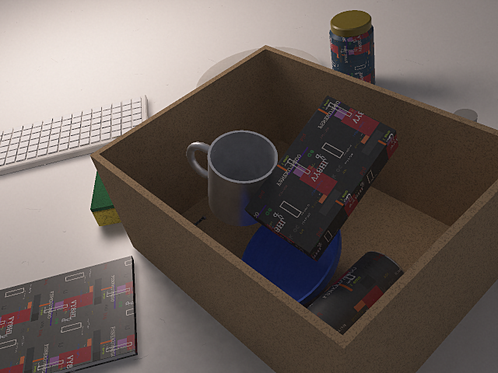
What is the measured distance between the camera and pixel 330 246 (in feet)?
2.210

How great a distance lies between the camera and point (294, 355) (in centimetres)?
53.3

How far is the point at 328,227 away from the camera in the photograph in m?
0.598

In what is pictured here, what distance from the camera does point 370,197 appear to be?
0.780 metres

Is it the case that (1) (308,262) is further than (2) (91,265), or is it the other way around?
(2) (91,265)

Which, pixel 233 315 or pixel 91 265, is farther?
pixel 91 265

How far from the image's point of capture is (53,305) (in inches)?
28.67

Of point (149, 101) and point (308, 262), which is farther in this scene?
point (149, 101)

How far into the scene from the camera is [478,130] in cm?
59.5

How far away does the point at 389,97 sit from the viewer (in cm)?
66.7

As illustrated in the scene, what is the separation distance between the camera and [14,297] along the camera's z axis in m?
0.751

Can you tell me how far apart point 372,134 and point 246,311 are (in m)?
0.235

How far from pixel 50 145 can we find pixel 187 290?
1.466 feet

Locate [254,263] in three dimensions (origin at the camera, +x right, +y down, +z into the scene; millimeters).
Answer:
(7, 98, 716)

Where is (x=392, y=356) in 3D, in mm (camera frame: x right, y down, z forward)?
(132, 156, 517)

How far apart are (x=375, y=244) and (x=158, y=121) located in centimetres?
32.0

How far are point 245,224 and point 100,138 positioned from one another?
411 millimetres
